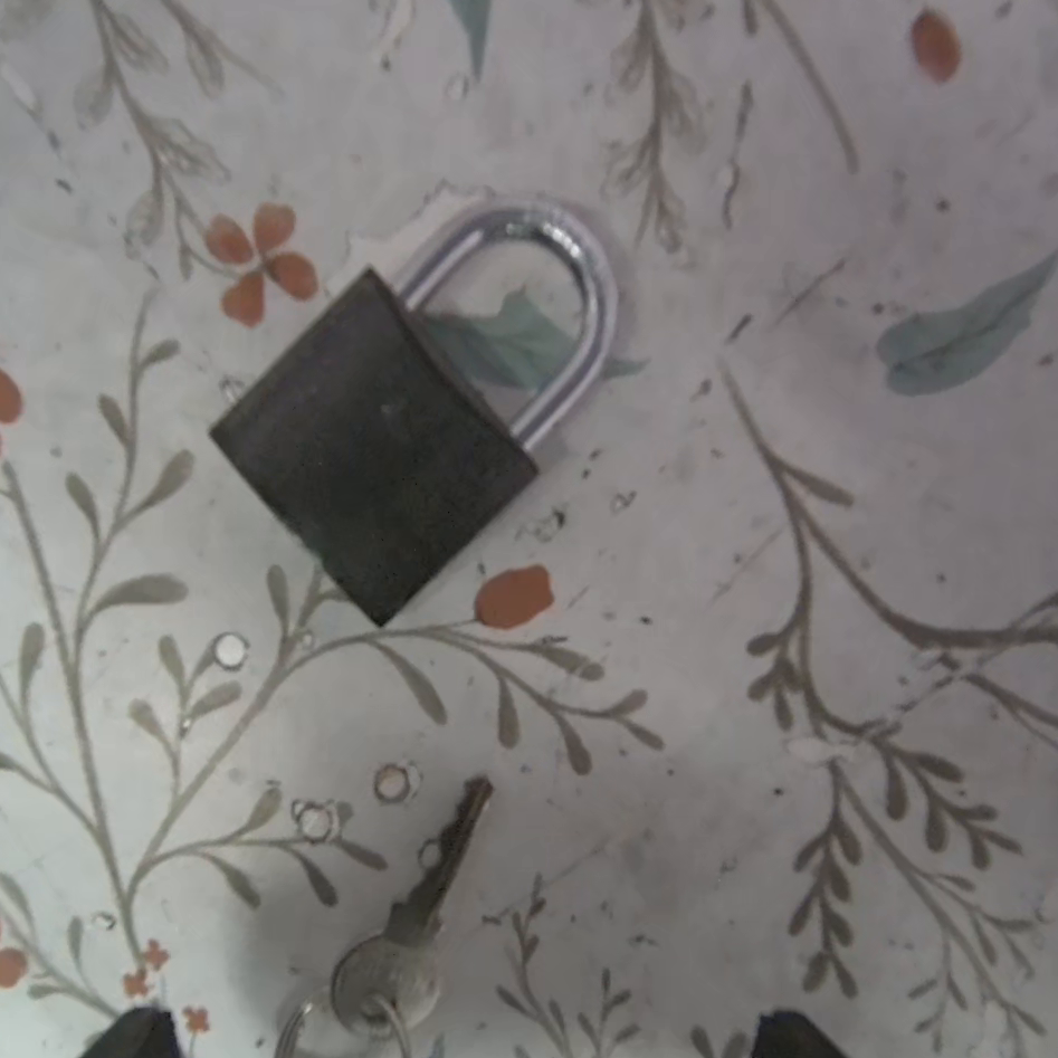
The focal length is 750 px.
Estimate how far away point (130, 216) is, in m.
0.101
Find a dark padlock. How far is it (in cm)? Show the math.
Location: (380, 457)
Edges: (292, 531), (591, 232)
Apparent size = √((591 − 292)² + (531 − 232)²) = 423 px
True size ≈ 5.4 cm
Depth = focal length × true size / apparent size = 750 × 5.4 / 423 = 9.6 cm
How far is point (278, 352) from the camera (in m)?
0.102
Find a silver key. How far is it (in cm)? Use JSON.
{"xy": [388, 969], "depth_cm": 11.1}
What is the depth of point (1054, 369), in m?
0.099
